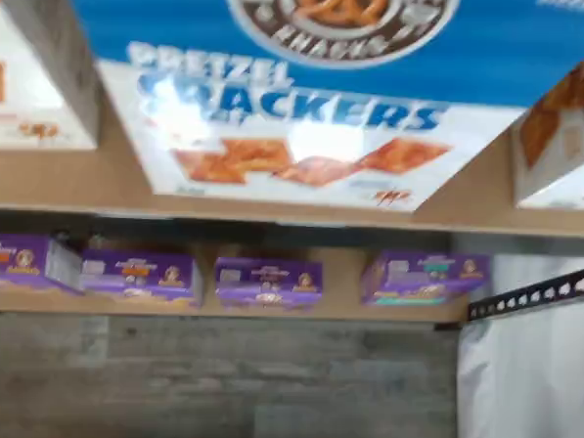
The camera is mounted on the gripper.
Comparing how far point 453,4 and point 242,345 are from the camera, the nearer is point 453,4.
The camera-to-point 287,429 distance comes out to 39.2 in.
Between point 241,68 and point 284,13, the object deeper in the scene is point 241,68.
